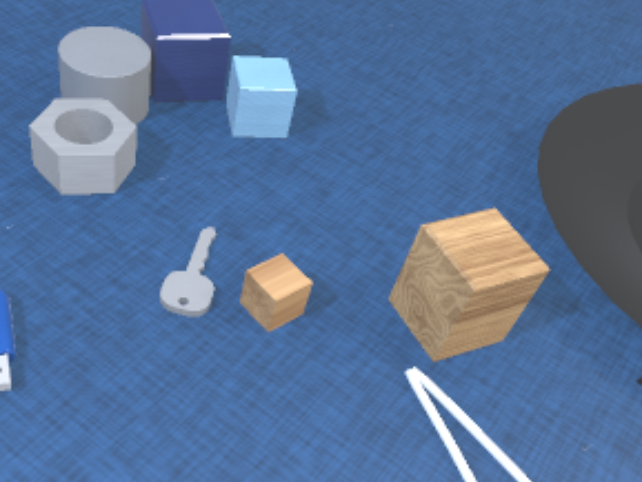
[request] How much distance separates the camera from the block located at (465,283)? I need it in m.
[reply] Approximately 0.262 meters.
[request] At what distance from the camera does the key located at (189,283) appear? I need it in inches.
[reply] Around 11.2 inches.
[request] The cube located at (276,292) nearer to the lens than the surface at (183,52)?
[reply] yes
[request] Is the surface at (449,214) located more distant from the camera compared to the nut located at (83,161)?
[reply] yes
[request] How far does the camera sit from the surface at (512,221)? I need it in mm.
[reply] Estimated at 360 millimeters.
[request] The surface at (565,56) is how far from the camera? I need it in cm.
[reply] That's 48.7 centimeters.
